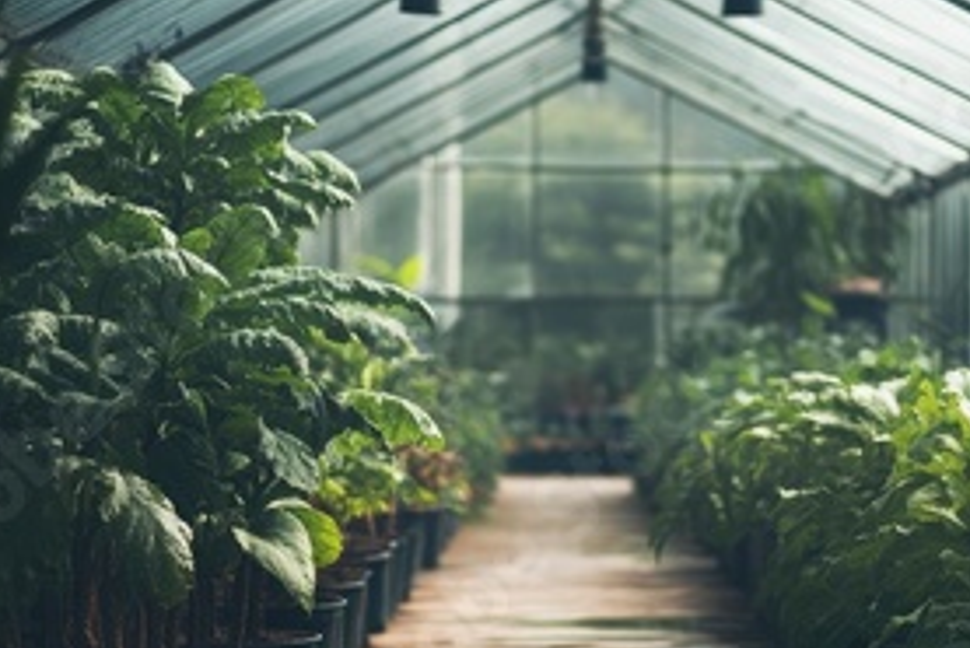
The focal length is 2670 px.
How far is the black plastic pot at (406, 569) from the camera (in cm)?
1185.9
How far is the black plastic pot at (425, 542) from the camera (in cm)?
1375.4
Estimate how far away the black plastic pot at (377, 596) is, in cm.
1028.9
